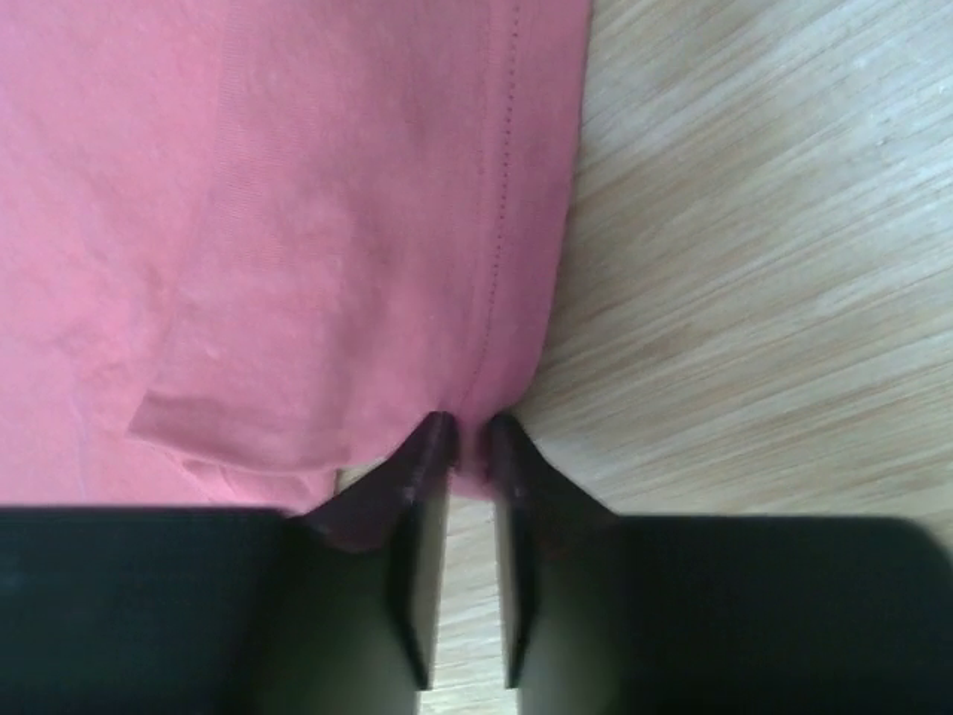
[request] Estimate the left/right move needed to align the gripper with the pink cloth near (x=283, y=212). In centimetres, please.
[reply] 4 to the left
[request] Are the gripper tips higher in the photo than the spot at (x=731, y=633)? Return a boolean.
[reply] True
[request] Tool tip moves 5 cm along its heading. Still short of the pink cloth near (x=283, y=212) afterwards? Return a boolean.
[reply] False
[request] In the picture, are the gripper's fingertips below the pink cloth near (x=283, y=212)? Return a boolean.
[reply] True
